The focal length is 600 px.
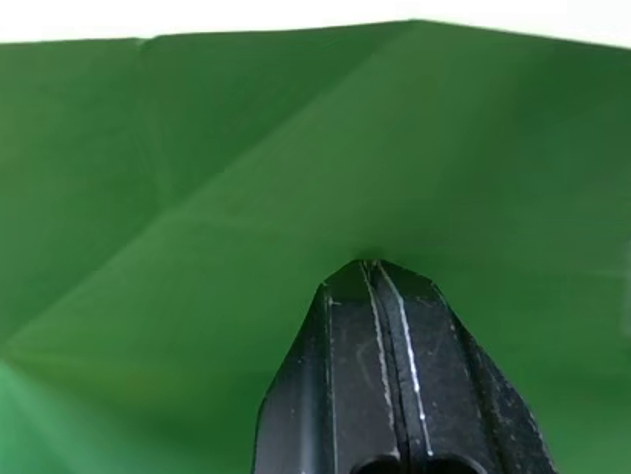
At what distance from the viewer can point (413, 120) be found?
0.260ft

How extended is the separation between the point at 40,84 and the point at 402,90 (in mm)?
45

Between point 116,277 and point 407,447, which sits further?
point 116,277

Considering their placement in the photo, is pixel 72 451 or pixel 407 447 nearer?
pixel 407 447

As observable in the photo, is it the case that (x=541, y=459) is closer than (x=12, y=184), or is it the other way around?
(x=541, y=459)

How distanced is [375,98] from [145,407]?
66 mm

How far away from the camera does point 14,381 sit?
0.344 ft

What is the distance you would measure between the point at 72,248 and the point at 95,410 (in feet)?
0.099

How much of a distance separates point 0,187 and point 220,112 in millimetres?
33

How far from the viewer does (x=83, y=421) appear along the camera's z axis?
4.07 inches

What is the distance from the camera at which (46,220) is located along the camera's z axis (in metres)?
0.090

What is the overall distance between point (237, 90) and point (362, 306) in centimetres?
3.2

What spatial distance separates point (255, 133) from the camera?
8.2 centimetres

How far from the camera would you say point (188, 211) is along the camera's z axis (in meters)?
0.089

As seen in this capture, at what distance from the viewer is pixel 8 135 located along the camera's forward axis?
7.9cm

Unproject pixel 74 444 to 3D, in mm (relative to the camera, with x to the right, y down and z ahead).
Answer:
(-41, 35, 102)

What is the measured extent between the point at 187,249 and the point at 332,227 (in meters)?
0.022

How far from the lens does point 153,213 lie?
8.9 centimetres

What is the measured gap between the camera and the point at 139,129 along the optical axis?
81 mm

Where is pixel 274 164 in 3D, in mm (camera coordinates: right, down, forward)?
(-6, -10, 85)

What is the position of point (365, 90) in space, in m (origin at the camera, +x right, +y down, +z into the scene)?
(0.006, -0.019, 0.078)
